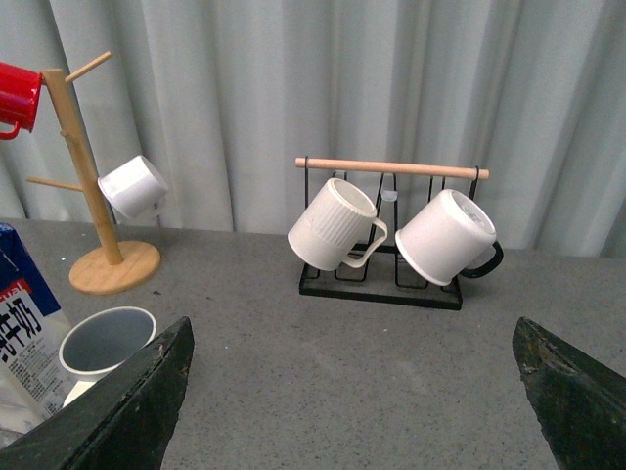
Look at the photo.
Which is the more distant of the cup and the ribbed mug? The ribbed mug lies farther out.
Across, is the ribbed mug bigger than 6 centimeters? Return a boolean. True
